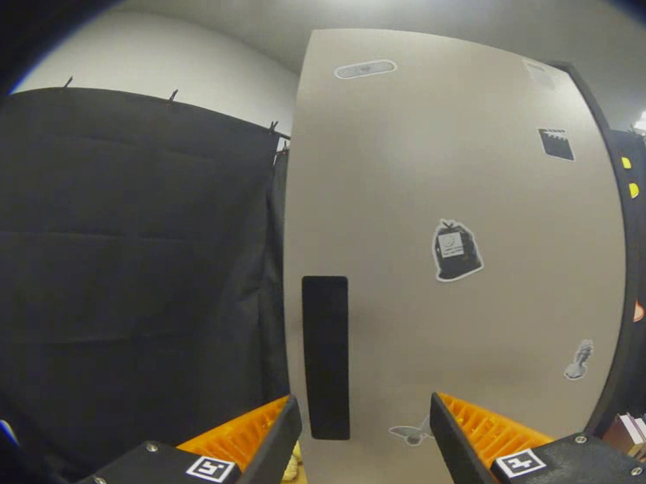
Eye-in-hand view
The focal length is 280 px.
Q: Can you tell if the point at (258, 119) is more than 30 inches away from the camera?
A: yes
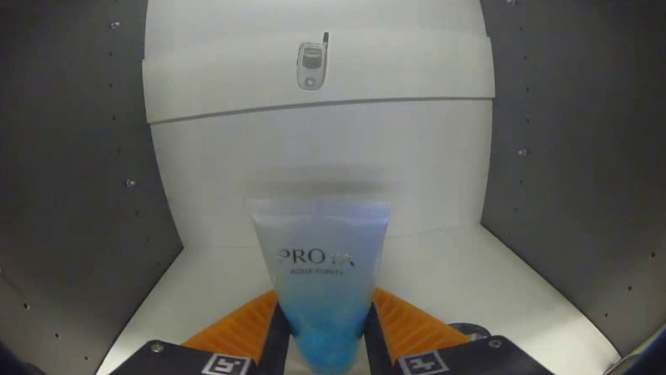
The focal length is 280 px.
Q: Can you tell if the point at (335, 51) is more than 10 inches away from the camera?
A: no
